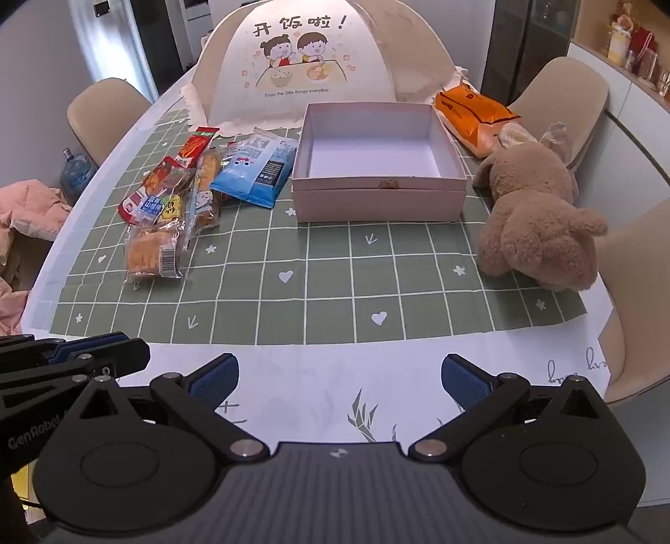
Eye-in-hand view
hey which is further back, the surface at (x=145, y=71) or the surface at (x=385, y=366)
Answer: The surface at (x=145, y=71).
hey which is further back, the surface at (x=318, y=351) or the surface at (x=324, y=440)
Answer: The surface at (x=318, y=351).
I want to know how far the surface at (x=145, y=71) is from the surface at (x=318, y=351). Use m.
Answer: I'd say 3.649 metres.
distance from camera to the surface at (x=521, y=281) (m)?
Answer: It's roughly 0.320 metres from the lens.
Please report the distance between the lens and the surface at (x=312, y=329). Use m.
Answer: Roughly 0.302 metres.
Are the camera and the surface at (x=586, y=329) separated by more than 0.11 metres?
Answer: Yep.
